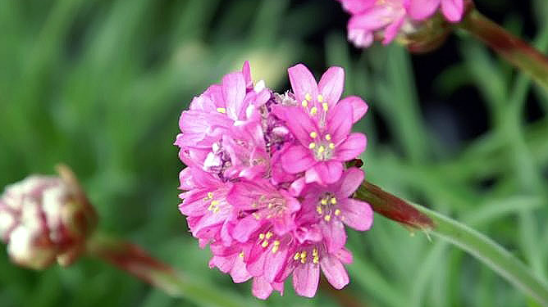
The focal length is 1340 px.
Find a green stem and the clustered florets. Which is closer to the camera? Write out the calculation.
Green stem: pixel (211, 297), depth ~ 14.9 cm
Clustered florets: pixel (273, 178), depth ~ 11.3 cm
Depths: 11.3 < 14.9
Closer: clustered florets
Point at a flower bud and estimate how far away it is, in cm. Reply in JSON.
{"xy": [43, 219], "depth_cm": 14.7}
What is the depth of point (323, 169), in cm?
11.3
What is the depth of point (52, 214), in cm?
14.7
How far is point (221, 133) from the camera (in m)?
0.115
